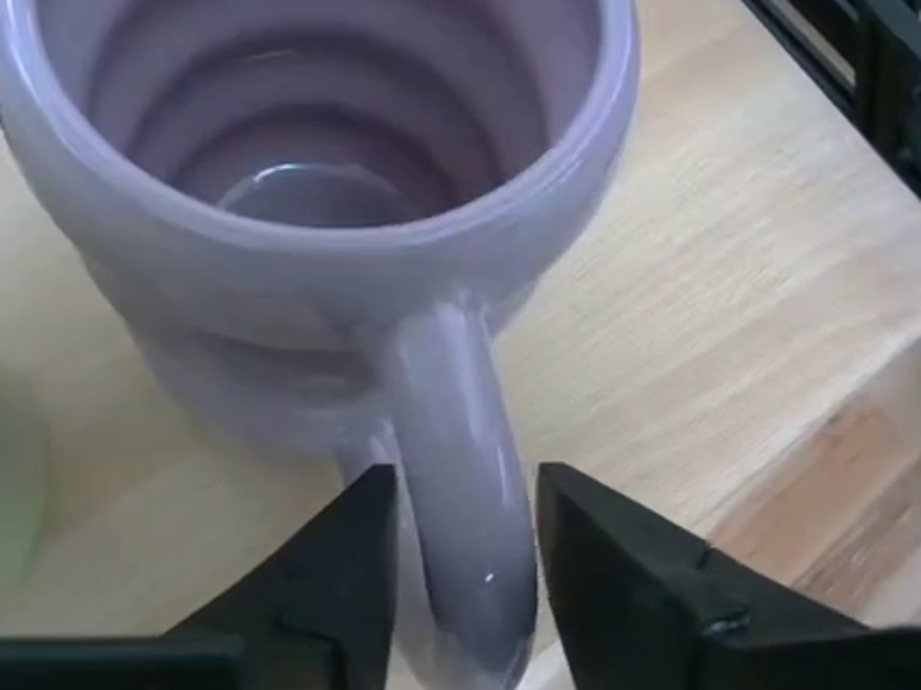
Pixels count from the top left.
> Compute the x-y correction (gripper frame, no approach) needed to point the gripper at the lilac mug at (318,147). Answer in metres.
The sideways and vertical offset from the gripper's axis to the lilac mug at (318,147) is 0.029 metres left and 0.047 metres up.
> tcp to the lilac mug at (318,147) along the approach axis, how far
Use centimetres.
The lilac mug at (318,147) lies ahead of the gripper tips, along the gripper axis, by 6.9 centimetres.
